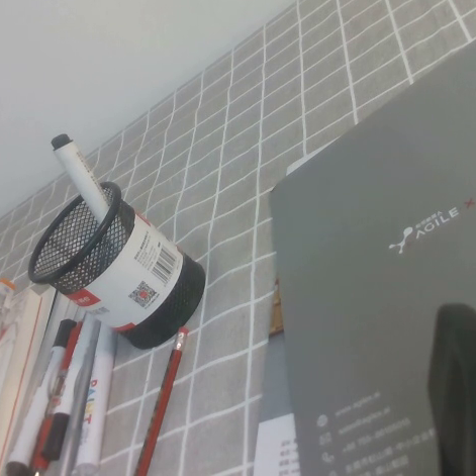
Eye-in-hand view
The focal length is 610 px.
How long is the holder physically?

118 millimeters end to end.

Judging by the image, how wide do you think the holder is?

roughly 70 millimeters

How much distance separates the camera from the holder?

393 millimeters, roughly.

